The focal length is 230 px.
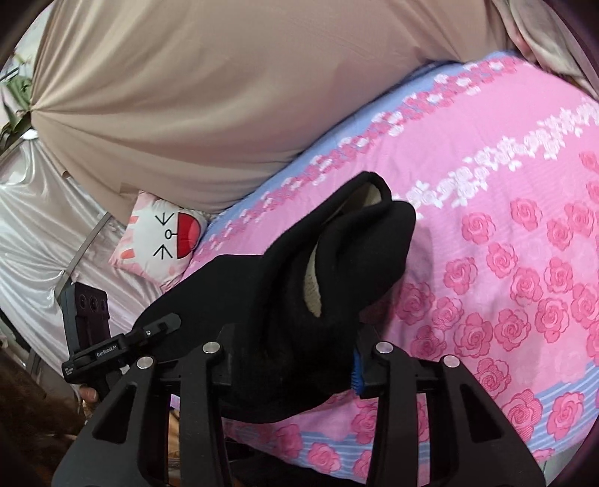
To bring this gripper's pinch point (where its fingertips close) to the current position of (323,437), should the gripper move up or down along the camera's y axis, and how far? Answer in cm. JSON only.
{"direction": "down", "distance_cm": 11.8}

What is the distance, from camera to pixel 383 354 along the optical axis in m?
0.078

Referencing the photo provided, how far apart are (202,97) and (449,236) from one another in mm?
557

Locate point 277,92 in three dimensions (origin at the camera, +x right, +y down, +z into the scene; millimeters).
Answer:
(-44, -319, 401)

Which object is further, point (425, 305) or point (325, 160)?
point (325, 160)

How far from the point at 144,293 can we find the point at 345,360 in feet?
3.370

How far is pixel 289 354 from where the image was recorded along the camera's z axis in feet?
0.326

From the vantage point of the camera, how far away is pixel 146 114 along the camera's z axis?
45.1cm

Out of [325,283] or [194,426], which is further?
[325,283]

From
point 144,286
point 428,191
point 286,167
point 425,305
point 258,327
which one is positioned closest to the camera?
point 258,327

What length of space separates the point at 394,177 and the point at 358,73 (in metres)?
0.273

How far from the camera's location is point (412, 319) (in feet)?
0.552

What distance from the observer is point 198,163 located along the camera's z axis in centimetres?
63.1

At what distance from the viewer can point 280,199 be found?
52.0 cm

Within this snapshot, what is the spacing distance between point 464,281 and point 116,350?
32.6 cm

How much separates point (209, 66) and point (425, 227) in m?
0.507

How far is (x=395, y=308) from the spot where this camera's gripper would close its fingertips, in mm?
101

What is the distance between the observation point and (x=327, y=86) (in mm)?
392

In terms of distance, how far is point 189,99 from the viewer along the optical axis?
1.412 ft

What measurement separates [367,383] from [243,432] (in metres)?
0.207

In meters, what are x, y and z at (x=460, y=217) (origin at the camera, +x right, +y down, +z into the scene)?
(0.154, -0.030, 0.183)

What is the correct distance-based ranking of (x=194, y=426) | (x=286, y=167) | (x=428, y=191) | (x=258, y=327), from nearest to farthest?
(x=194, y=426) < (x=258, y=327) < (x=428, y=191) < (x=286, y=167)

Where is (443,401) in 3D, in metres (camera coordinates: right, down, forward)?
(0.051, 0.054, 0.058)

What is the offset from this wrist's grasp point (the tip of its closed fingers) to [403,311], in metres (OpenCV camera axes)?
(0.087, 0.017, 0.049)

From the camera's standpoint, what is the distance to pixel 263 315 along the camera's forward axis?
0.319 ft

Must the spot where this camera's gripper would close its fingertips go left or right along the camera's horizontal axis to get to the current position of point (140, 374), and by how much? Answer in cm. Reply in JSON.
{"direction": "left", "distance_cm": 5.9}

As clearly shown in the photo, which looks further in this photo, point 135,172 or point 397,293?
point 135,172
